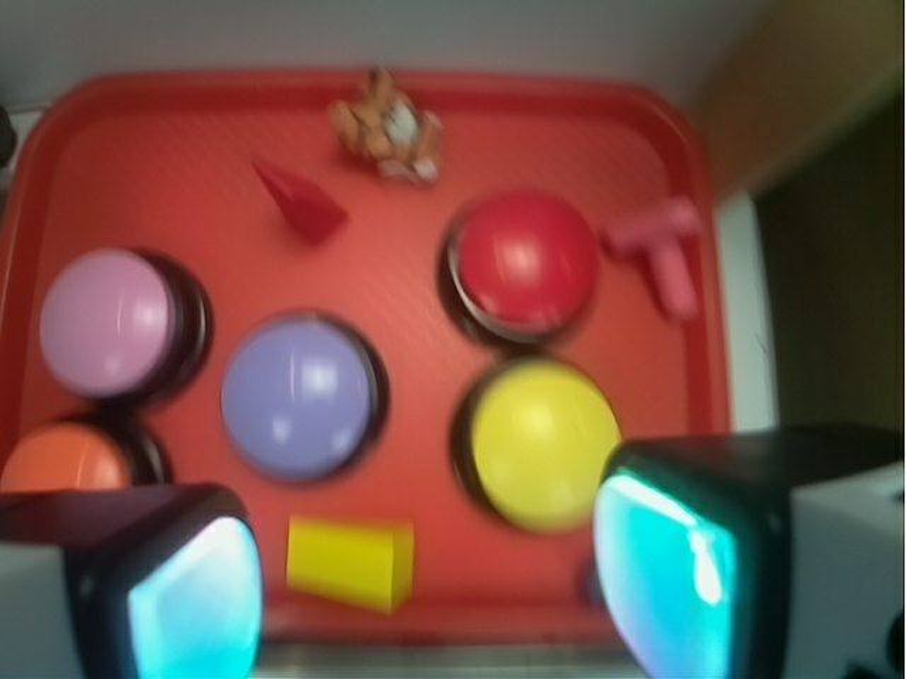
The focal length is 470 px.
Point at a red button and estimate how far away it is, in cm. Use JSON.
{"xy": [527, 258], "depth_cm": 22.9}
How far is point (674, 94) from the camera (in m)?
0.268
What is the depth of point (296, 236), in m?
0.261
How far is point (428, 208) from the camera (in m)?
0.265
